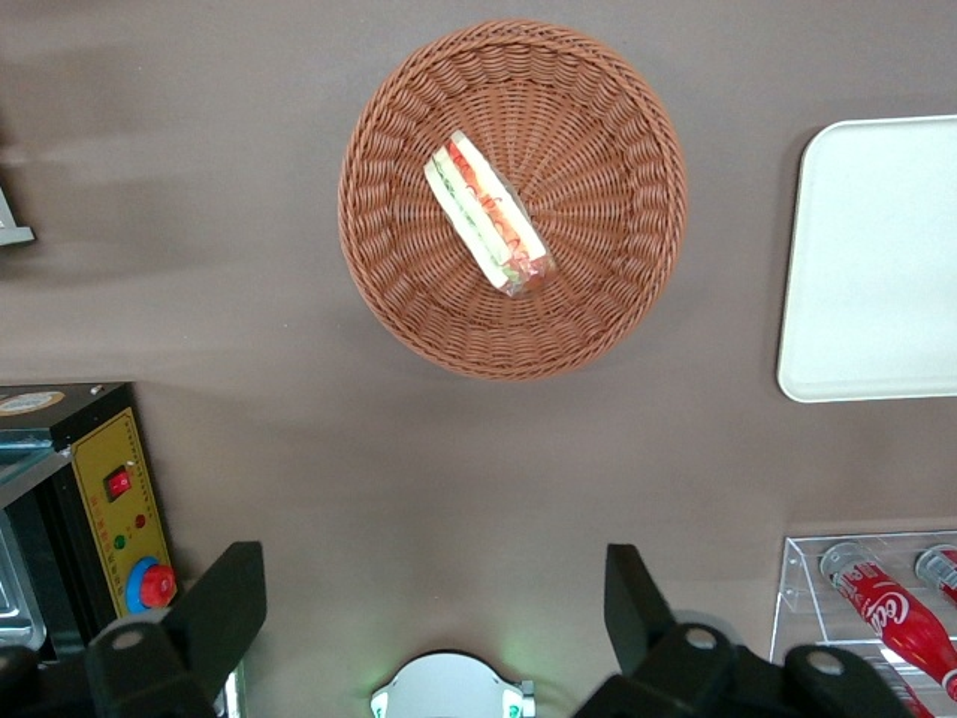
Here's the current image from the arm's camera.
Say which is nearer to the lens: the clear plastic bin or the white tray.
The white tray

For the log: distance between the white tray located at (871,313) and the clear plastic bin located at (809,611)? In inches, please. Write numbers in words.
Fourteen inches

